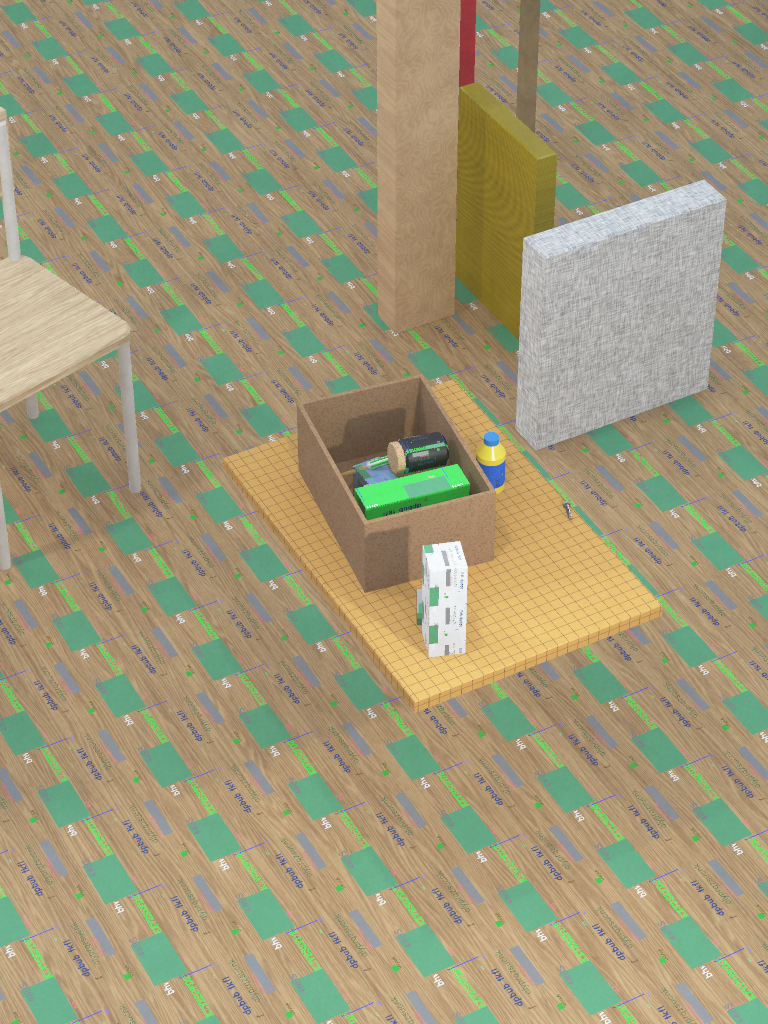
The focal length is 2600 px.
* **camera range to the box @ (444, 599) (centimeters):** 463
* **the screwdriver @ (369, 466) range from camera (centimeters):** 498
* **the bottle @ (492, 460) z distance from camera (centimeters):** 500
